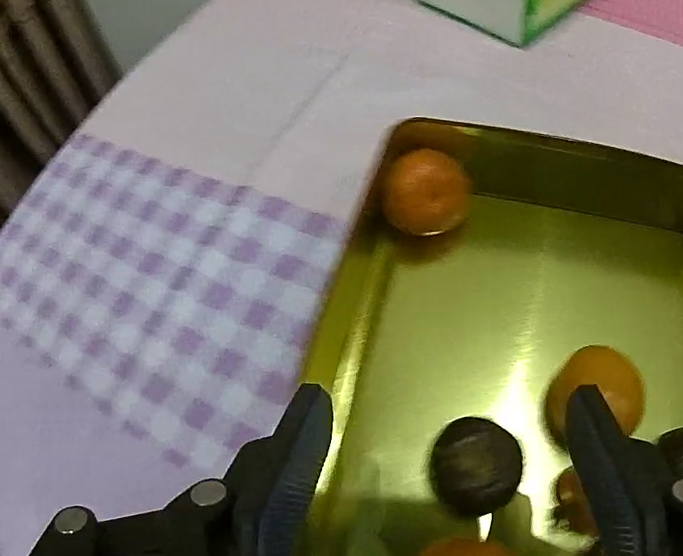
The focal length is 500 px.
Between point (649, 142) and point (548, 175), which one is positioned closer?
point (548, 175)

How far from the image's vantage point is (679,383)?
17.5cm

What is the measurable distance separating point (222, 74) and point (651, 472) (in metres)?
0.337

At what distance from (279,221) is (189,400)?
0.098 meters

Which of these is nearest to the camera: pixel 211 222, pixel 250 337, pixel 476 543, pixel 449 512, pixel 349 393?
pixel 476 543

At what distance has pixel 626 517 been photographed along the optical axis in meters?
0.067

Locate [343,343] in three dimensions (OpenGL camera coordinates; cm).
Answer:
(0.0, -2.6, -19.9)

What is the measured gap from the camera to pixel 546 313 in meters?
0.202

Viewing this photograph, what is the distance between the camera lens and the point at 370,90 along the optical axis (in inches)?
11.35

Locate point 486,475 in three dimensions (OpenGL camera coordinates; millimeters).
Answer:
(47, -69, -157)

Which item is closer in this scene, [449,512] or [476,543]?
[476,543]

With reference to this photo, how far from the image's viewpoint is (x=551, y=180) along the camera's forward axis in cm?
20.9

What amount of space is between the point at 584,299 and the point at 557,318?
0.052 feet

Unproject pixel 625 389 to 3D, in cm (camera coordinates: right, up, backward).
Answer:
(10.0, -4.1, -15.5)

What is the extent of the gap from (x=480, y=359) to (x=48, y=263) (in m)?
0.254

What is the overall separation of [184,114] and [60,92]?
83.5 cm

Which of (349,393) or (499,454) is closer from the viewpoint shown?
(499,454)

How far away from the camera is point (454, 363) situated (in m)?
0.200

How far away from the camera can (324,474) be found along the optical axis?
188 millimetres

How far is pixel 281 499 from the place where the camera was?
8.6 cm

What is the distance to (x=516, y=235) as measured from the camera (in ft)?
0.729

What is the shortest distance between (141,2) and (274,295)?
2.752 feet

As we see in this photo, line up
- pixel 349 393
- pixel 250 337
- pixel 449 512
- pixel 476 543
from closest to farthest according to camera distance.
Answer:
pixel 476 543 → pixel 449 512 → pixel 349 393 → pixel 250 337
